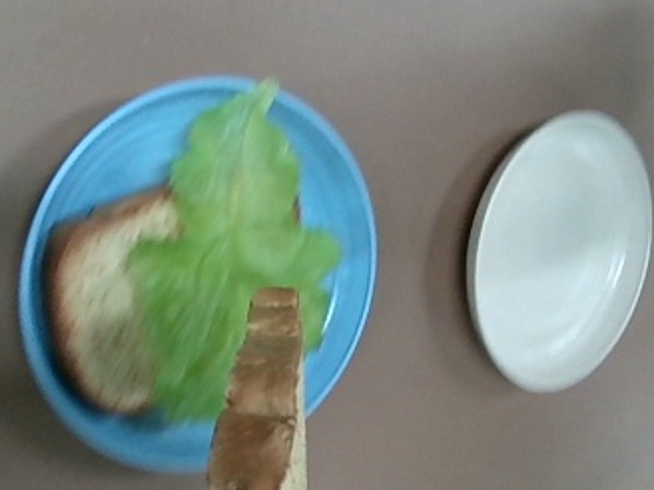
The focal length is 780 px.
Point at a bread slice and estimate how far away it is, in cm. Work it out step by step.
Position in the image: (94, 313)
Endpoints: (88, 401), (118, 202)
Span in the image = √((118 − 88)² + (401 − 202)²) = 201 px
Physical span ≈ 9.8 cm
Depth = focal length × physical span ÷ span in the image = 780 × 9.8 ÷ 201 = 38.0 cm
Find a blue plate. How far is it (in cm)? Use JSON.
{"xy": [124, 158], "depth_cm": 37.7}
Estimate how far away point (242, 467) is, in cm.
15.5
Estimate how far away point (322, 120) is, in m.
0.421
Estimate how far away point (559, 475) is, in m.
0.644
